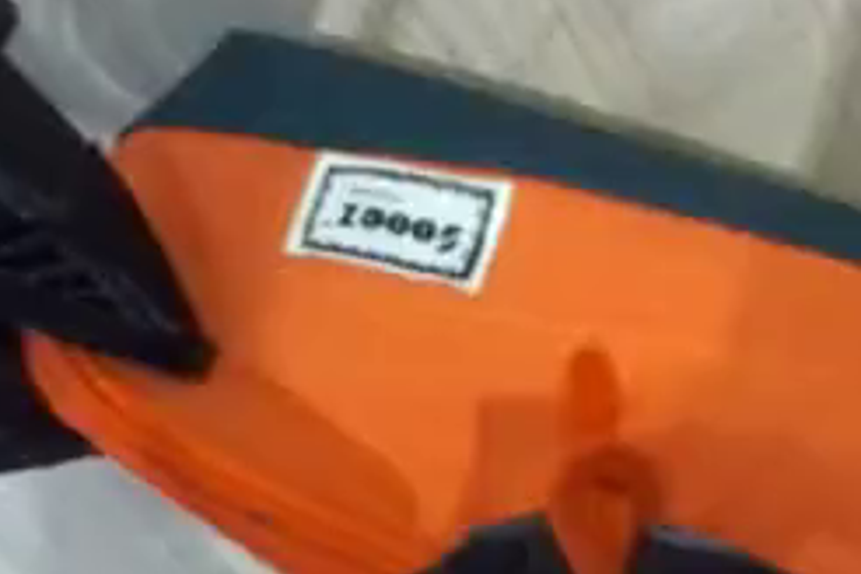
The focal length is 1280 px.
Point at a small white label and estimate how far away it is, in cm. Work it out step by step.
Pixel: (390, 218)
Endpoints: (305, 197), (500, 240)
Apparent size = sqrt((500 - 305)^2 + (240 - 197)^2) = 200 px
Actual size ≈ 3.6 cm
Distance = focal length * actual size / apparent size = 1280 * 3.6 / 200 = 23.0 cm
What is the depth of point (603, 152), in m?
0.232
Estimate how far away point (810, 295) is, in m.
0.214
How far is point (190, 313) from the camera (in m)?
0.211
